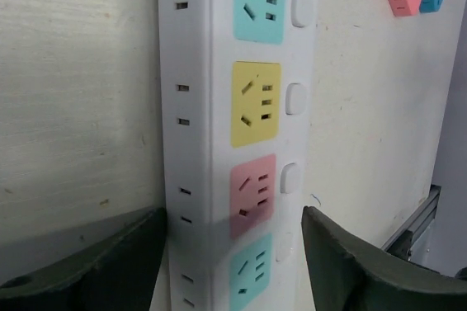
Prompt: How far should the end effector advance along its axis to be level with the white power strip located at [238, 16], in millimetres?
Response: It's 37 millimetres.

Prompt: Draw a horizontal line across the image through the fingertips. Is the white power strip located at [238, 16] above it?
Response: Yes.

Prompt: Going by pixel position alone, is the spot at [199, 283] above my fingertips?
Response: No.

